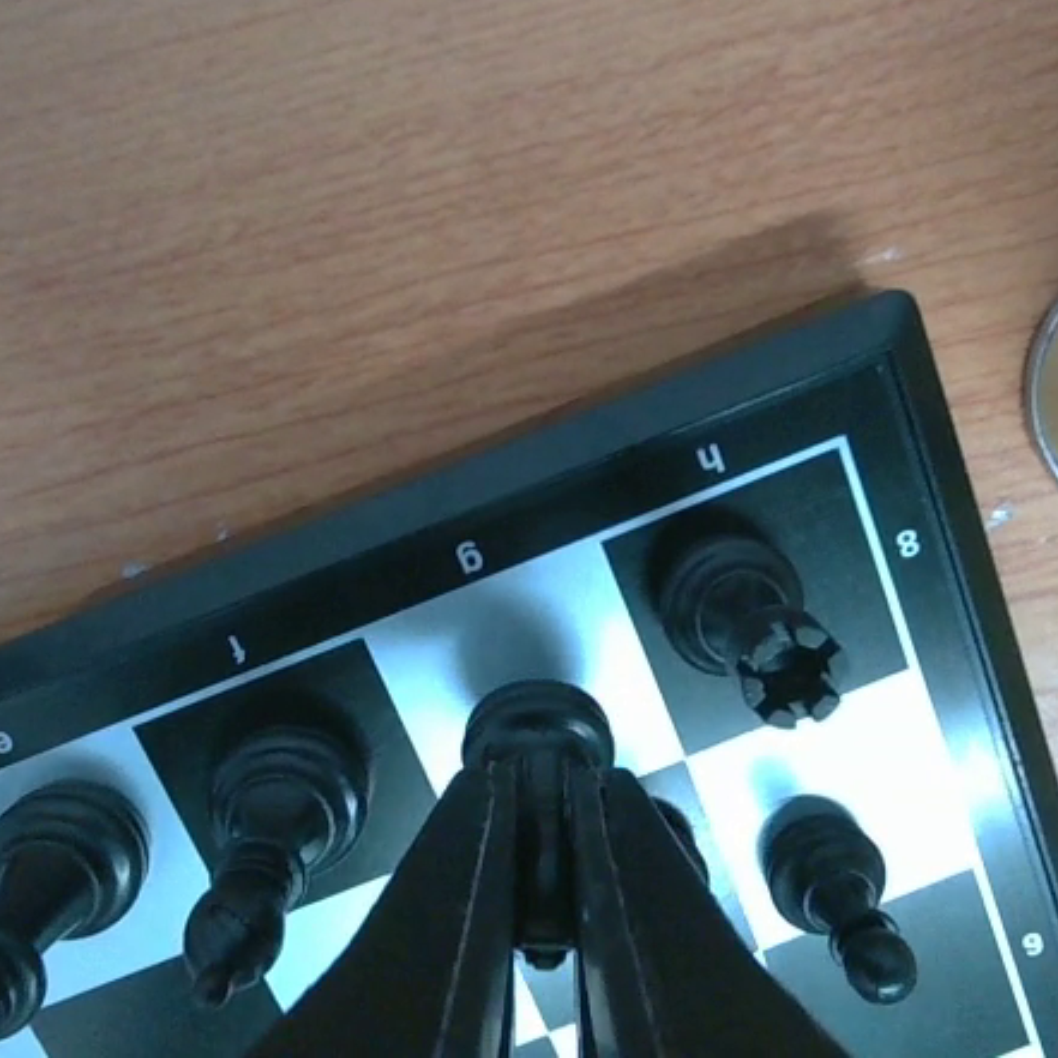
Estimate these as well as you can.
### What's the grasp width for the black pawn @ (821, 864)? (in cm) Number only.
1.3

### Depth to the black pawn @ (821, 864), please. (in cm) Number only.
12.0

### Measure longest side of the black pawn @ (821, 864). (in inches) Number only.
1.0

